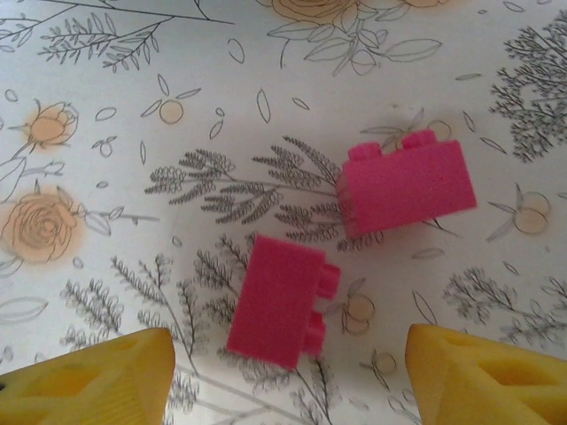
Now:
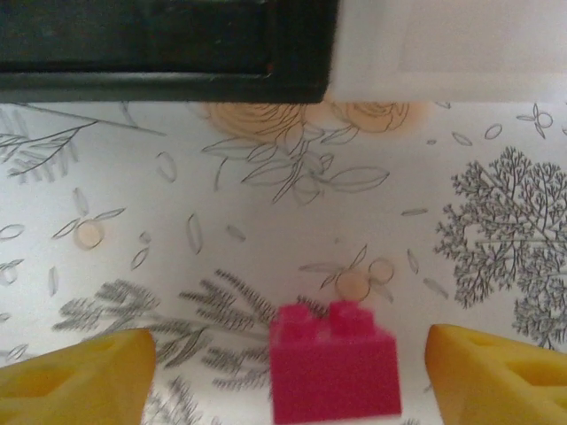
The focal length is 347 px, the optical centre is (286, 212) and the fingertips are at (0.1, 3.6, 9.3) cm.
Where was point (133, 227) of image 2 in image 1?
[209, 104]
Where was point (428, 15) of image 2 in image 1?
out of view
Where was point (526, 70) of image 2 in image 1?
out of view
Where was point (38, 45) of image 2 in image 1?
out of view
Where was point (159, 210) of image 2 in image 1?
[231, 88]
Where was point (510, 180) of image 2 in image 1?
[565, 40]
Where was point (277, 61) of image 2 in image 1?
out of view
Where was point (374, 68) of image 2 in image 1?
out of view
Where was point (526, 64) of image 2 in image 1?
out of view
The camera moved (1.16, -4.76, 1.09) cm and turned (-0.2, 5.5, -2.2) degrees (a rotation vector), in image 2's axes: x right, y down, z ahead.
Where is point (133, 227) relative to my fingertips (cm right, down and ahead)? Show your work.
Same point in image 1: (209, 104)
Lens distortion: small
With the camera's turn undone = (209, 104) rotated by (0.2, -5.5, 2.2) degrees = (177, 96)
Shift in y = 96 - 227 = -131 px
Pixels from centre = 96 - 212 = -116 px
Depth = (focal length * move down - pixels from centre * move ahead) / shift = (347 * (-4.76) - (-116) * 1.09) / (-131) = (-1651.72 - (-126.44)) / (-131) = -1525.28 / (-131) = 11.6 cm
Right of the camera = (x - centre x) * depth / focal length = (133 - 286) * 11.6 / 347 = -5.1 cm
Down from the camera = (y - centre y) * depth / focal length = (227 - 212) * 11.6 / 347 = 0.5 cm
From the fingertips = (right, down, depth) - fingertips = (-5.1, 0.5, 11.6) - (0.1, 3.6, 9.3) = (-5.2, -3.1, 2.3) cm
Between the fingers? no
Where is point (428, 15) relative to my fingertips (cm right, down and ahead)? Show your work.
Same point in image 1: out of view, so can't triangulate
Depth ≈ 8.0 cm
Right of the camera = (x - centre x) * depth / focal length = (428 - 286) * 8.0 / 347 = 3.3 cm
Down from the camera = (y - centre y) * depth / focal length = (15 - 212) * 8.0 / 347 = -4.5 cm
From the fingertips = (right, down, depth) - fingertips = (3.3, -4.5, 8.0) - (0.1, 3.6, 9.3) = (3.2, -8.1, -1.3) cm
Between the fingers? no
